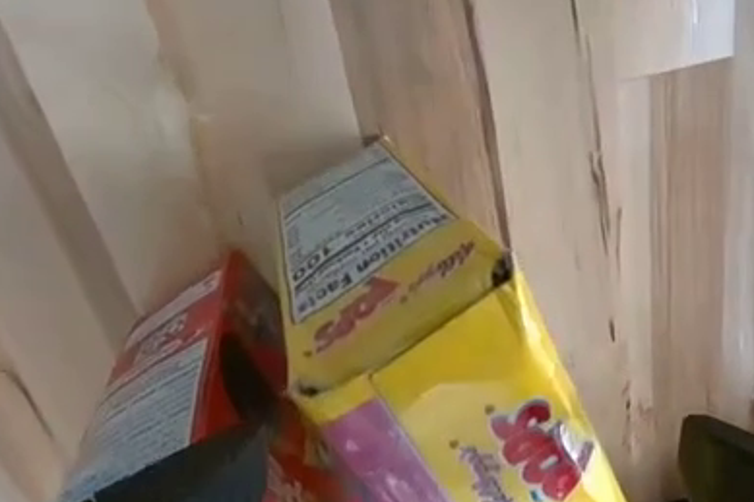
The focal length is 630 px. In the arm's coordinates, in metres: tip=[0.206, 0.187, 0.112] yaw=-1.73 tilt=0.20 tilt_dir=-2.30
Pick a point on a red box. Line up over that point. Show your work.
Red box: at (177, 390)
Spot straight below the gripper: (480, 439)
Error right in the image ≈ -0.058 m
Error up in the image ≈ -0.008 m, after correcting for the viewing angle (in raw pixels, the point is above the landing spot)
Image right, in the arm's axes = (cos(yaw), sin(yaw)) = (cos(-1.73), sin(-1.73)) = (-0.159, -0.987)
Image up, in the arm's axes = (-sin(yaw), cos(yaw)) = (0.987, -0.159)
Move = error right · image right + error up · image up = -0.058 · (-0.159, -0.987) + (-0.008) · (0.987, -0.159) = (0.001, 0.059) m
New position = tip + move = (0.206, 0.187) + (0.001, 0.059) = (0.207, 0.246) m
Distance to move = √(0.001² + 0.059²) = 0.059 m
Lined up before the move (within 0.02 m)? 0.059 ≥ 0.02, so no
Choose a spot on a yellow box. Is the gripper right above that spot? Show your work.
Yellow box: at (439, 353)
Spot straight below the gripper: (480, 439)
Error right in the image ≈ -0.008 m
Error up in the image ≈ 0.019 m
Image right, in the arm's axes = (cos(yaw), sin(yaw)) = (cos(-1.73), sin(-1.73)) = (-0.159, -0.987)
Image up, in the arm's axes = (-sin(yaw), cos(yaw)) = (0.987, -0.159)
Move = error right · image right + error up · image up = -0.008 · (-0.159, -0.987) + 0.019 · (0.987, -0.159) = (0.020, 0.005) m
New position = tip + move = (0.206, 0.187) + (0.020, 0.005) = (0.226, 0.192) m
Distance to move = √(0.020² + 0.005²) = 0.021 m
Lined up (within 0.02 m)? 0.021 ≥ 0.02, so no
